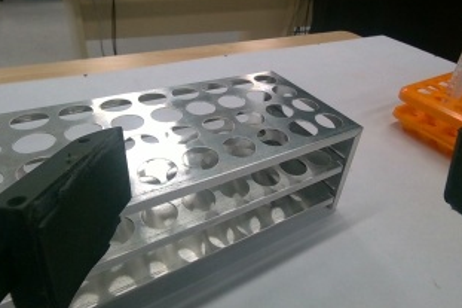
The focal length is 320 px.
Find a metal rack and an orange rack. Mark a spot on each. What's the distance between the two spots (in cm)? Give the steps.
Metal rack: at (239, 146), depth ~ 17.9 cm
Orange rack: at (430, 113), depth ~ 32.0 cm
Difference in the image plane ~ 18.6 cm
Depth difference = 32.0 - 17.9 = 14.1 cm
Distance = sqrt(difference in the image plane**2 + depth difference**2) = sqrt(18.6**2 + 14.1**2) = 23.3 cm
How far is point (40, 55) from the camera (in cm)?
207.1
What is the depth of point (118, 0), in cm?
143.1
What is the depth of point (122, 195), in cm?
8.4
